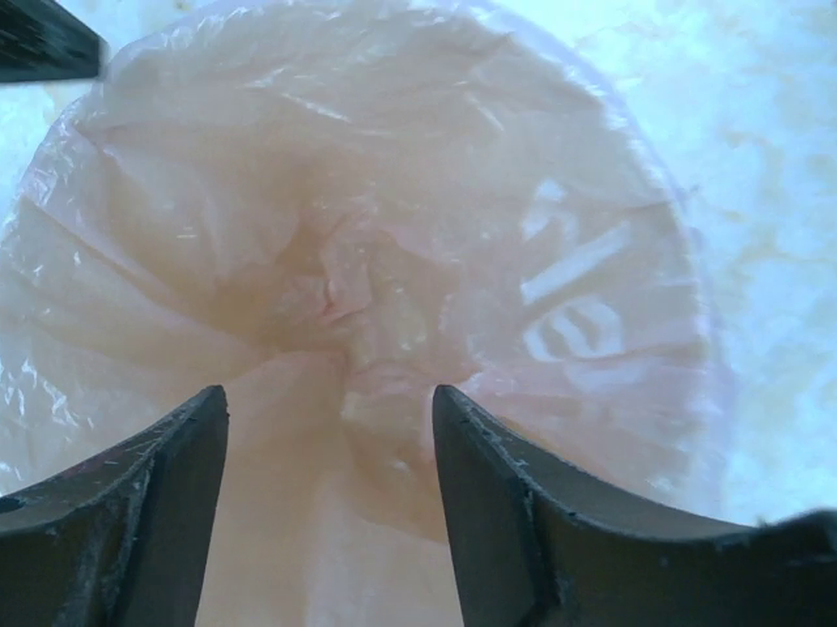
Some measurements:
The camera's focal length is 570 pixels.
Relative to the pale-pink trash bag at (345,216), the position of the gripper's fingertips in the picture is lower.
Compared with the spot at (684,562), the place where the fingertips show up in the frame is higher.
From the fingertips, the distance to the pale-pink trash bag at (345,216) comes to 19 cm.
